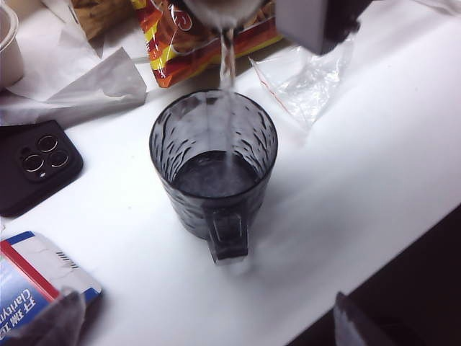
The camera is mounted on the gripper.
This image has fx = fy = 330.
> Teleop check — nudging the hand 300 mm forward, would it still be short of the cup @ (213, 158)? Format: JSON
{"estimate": false}
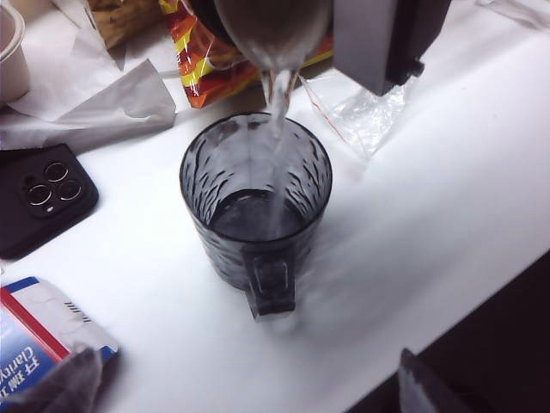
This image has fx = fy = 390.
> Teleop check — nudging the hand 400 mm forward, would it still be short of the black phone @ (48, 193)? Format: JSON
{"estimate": false}
